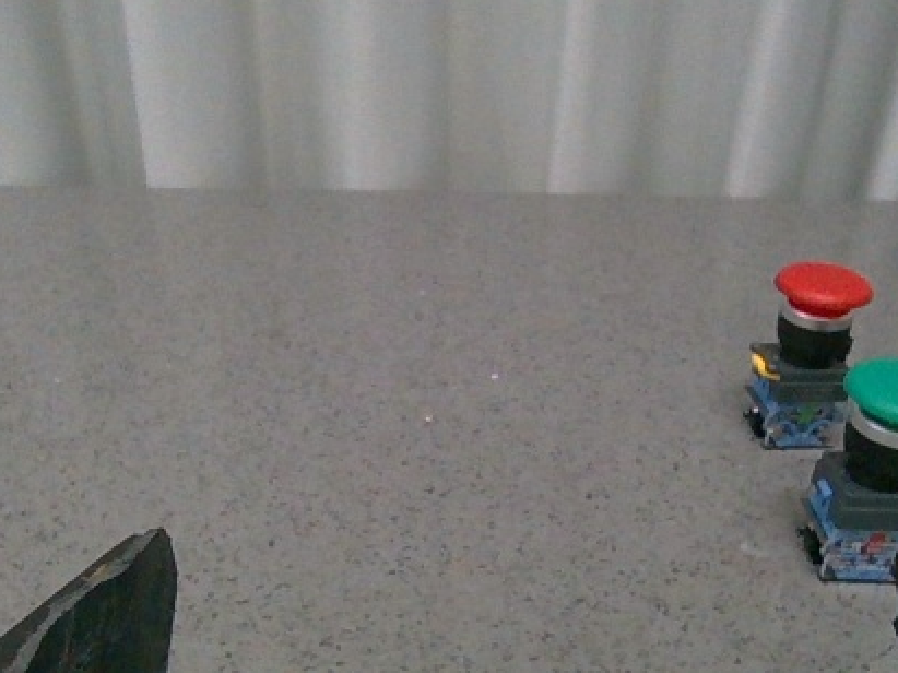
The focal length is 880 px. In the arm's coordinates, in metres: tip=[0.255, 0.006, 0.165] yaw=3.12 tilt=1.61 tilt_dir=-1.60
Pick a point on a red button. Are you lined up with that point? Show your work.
Red button: at (822, 289)
Going straight down, the gripper lands: below the image
Offset right in the image ≈ 0.147 m
Offset up in the image ≈ 0.242 m
Image right, in the arm's axes = (cos(yaw), sin(yaw)) = (cos(3.12), sin(3.12)) = (-1.000, 0.022)
Image up, in the arm's axes = (-sin(yaw), cos(yaw)) = (-0.022, -1.000)
Move = offset right · image right + offset up · image up = 0.147 · (-1.000, 0.022) + 0.242 · (-0.022, -1.000) = (-0.152, -0.239) m
New position = tip + move = (0.255, 0.006) + (-0.152, -0.239) = (0.103, -0.233) m
Length of the move = √((-0.152)² + (-0.239)²) = 0.283 m
Lined up (within 0.02 m)? 0.283 ≥ 0.02, so no
